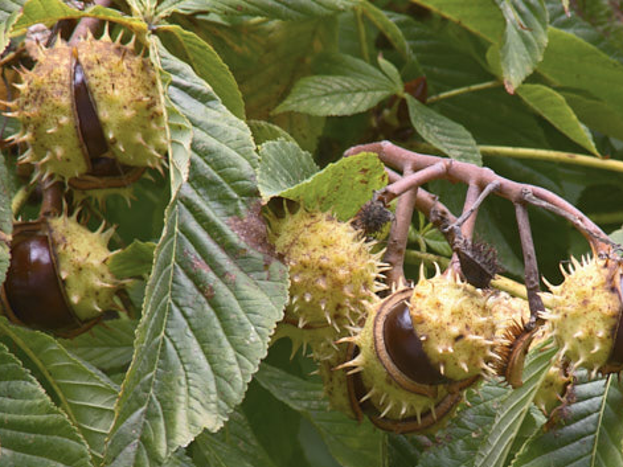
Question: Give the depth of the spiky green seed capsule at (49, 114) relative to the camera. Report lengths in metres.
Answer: About 0.576 metres.

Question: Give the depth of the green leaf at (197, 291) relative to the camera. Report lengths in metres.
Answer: About 0.538 metres.

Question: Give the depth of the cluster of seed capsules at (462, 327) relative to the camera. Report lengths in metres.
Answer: About 0.547 metres.

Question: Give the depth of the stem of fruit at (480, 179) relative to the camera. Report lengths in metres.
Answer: About 0.590 metres.

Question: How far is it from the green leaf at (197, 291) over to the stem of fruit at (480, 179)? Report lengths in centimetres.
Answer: Around 12.8 centimetres, point to point.

